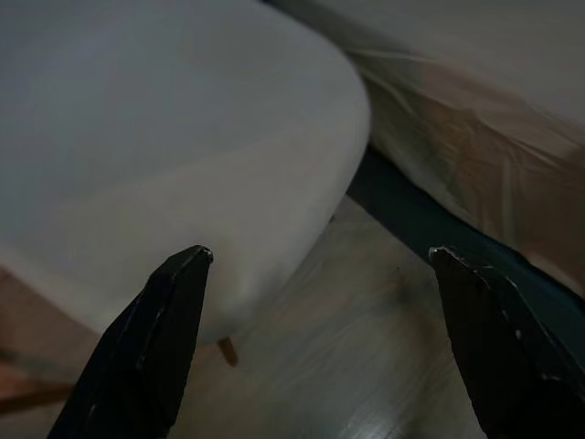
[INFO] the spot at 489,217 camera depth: 51.1 centimetres
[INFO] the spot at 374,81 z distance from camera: 50.6 centimetres
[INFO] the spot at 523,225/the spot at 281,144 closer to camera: the spot at 281,144
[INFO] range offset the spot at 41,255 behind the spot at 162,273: 19.9 centimetres
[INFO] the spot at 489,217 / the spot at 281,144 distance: 32.6 centimetres
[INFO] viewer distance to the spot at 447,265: 10.2 centimetres
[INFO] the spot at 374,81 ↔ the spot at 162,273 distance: 48.7 centimetres
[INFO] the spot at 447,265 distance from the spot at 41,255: 29.6 centimetres
